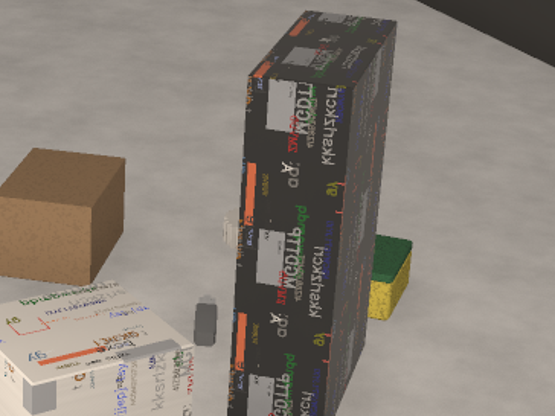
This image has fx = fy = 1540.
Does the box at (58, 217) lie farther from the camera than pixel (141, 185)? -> no
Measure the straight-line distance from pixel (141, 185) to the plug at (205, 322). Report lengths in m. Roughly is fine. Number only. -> 0.28
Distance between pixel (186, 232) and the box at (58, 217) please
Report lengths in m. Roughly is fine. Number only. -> 0.15
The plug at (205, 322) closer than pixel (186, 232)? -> yes
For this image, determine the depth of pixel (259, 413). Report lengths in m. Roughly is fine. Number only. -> 0.91
